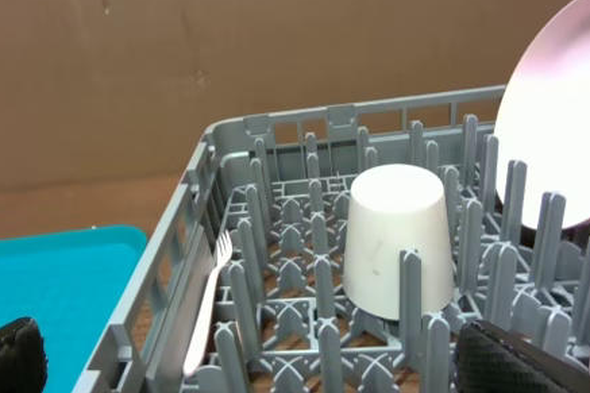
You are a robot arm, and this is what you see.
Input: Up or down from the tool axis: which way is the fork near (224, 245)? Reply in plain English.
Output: For pointing at the fork near (224, 245), the required vertical shift in the end effector's frame is down.
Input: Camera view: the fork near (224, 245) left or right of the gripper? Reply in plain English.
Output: Relative to the gripper, the fork near (224, 245) is on the left.
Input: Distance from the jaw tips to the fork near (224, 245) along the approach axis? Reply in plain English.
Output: Projected onto the approach axis, the distance from the fingertips to the fork near (224, 245) comes to 29.3cm.
